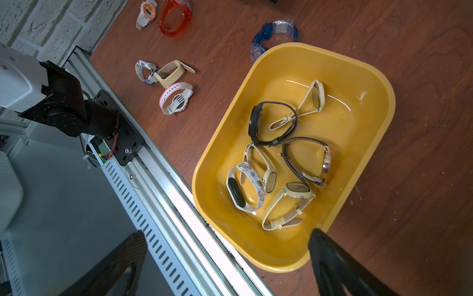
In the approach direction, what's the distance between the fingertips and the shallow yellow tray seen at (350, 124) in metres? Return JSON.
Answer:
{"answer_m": 0.157}
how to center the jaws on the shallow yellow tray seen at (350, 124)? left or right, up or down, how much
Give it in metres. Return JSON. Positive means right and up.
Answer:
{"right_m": 0.168, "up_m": 0.009}
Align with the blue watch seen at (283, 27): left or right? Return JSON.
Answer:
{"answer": "right"}
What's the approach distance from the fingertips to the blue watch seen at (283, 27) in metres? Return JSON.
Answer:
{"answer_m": 0.273}
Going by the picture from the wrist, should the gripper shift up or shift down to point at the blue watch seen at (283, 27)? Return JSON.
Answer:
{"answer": "up"}
